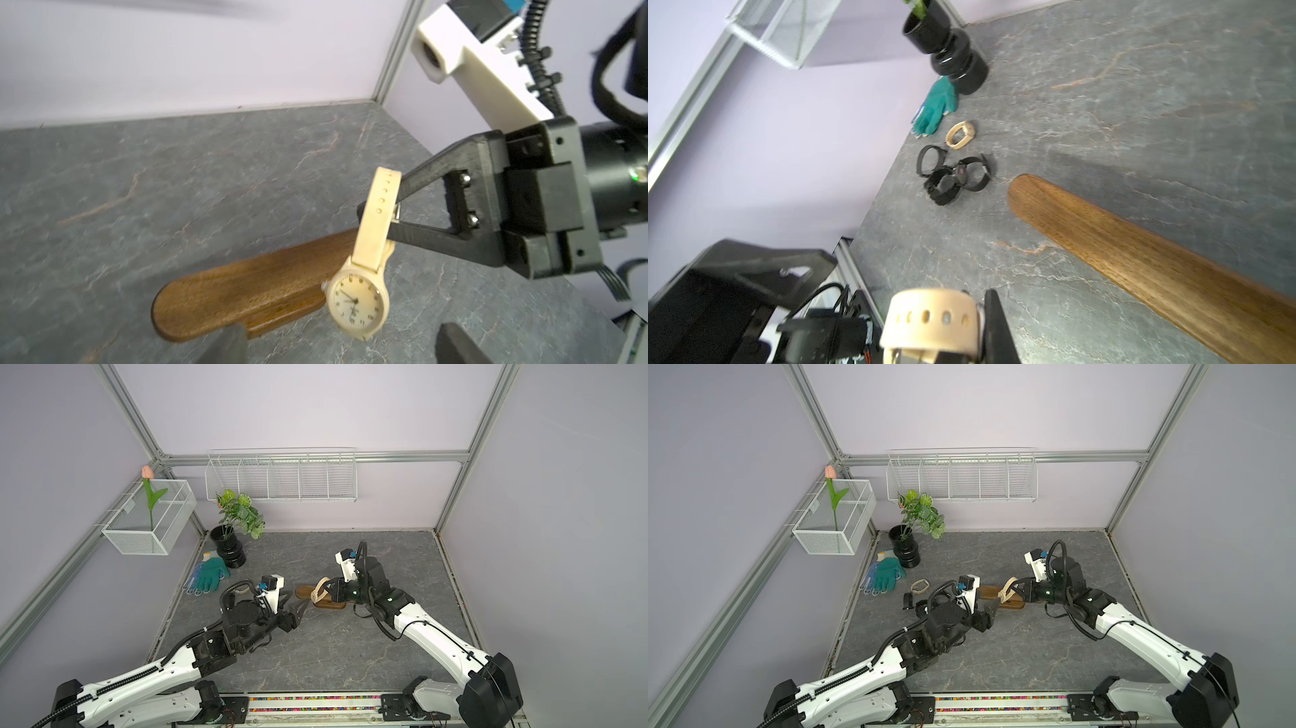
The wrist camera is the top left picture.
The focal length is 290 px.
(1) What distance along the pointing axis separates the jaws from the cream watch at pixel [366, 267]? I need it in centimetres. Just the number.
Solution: 5.0
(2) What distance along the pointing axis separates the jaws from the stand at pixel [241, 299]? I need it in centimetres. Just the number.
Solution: 13.1
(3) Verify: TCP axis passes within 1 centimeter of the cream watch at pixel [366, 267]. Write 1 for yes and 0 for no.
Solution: 0
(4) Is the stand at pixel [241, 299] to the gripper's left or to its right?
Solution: left
